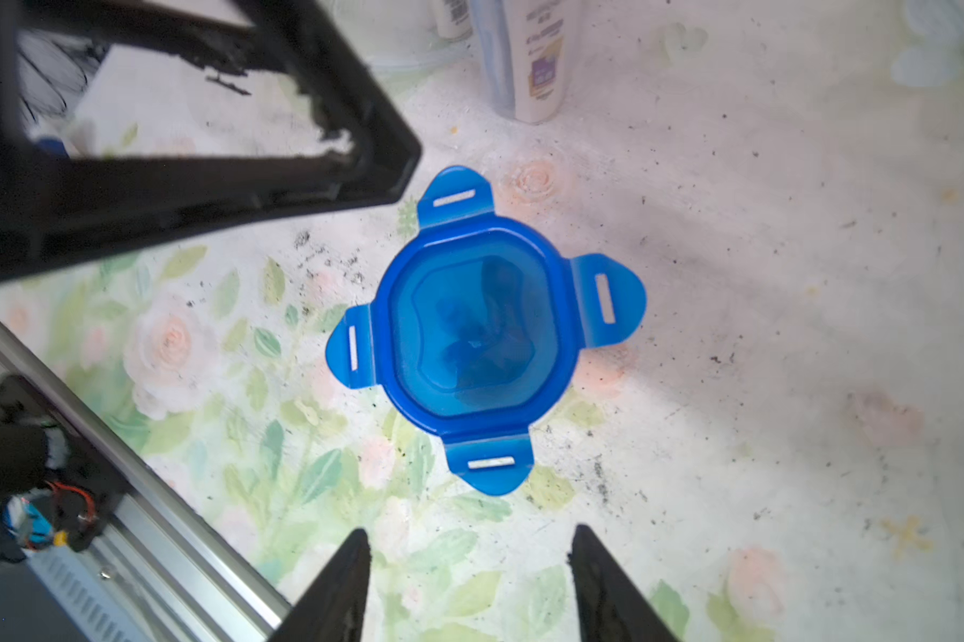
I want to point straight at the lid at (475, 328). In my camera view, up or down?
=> up
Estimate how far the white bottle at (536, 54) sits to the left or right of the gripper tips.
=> right: 4.6 cm
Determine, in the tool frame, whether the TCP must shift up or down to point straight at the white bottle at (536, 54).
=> up
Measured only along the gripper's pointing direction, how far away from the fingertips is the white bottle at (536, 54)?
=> approx. 25.2 cm
